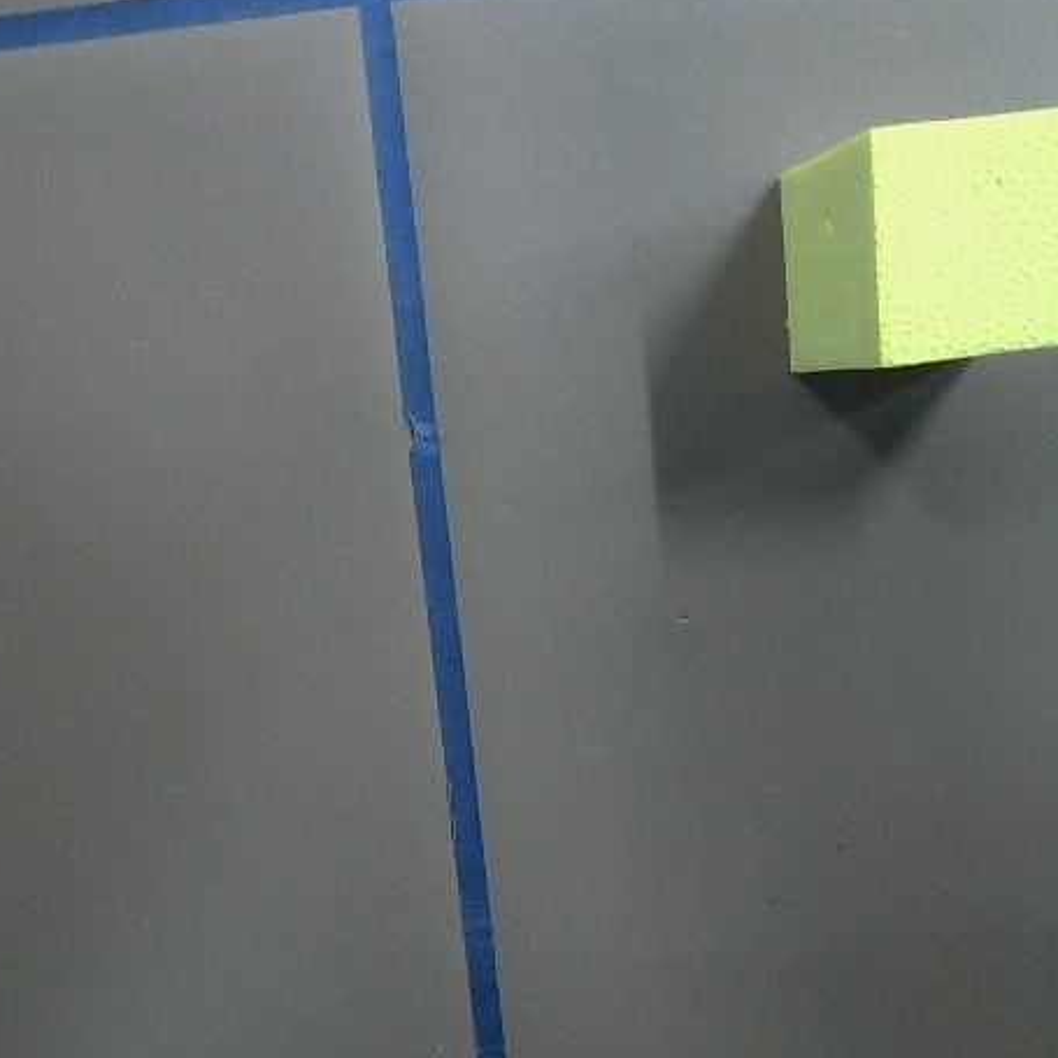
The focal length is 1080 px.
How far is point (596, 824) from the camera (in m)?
0.358
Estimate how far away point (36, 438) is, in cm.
33.8
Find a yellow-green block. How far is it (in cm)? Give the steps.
Pixel: (949, 242)
Edges: (936, 122), (961, 358)
Apparent size = √((961 − 936)² + (358 − 122)²) = 237 px
Real size ≈ 5.9 cm
Distance = focal length × real size / apparent size = 1080 × 5.9 / 237 = 26.9 cm
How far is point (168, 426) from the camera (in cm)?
33.8
